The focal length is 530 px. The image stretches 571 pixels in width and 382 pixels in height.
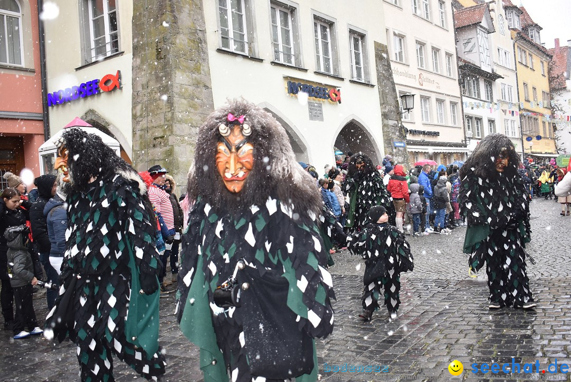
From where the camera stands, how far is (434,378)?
12.6 feet

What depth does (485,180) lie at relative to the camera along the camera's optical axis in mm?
5840

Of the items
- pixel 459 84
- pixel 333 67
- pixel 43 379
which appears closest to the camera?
pixel 43 379

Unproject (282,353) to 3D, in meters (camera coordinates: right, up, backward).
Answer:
(-0.02, -0.78, -2.55)

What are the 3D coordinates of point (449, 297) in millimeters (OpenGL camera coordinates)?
(2005, -1295, -6508)

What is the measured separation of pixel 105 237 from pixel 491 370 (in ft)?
9.68

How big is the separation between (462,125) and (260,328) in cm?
2878

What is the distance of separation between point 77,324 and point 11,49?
12.9 m

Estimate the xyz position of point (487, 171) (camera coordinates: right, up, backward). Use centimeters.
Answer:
(220, 22, -581)

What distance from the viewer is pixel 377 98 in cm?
1923

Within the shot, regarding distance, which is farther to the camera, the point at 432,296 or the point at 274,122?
the point at 432,296

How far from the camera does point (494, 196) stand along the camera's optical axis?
18.9 ft

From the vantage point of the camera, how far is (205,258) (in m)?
2.78

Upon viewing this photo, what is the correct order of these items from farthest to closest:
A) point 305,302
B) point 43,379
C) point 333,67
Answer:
1. point 333,67
2. point 43,379
3. point 305,302

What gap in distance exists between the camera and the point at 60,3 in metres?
14.4

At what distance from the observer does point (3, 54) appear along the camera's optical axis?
549 inches

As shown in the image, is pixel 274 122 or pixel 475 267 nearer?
pixel 274 122

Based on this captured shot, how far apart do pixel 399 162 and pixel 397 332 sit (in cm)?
1552

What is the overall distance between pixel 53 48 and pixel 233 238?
45.4 ft

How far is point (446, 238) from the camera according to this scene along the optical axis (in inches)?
504

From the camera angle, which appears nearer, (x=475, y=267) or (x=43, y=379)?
(x=43, y=379)

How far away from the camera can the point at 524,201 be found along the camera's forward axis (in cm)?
573

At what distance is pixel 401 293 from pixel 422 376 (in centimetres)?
303
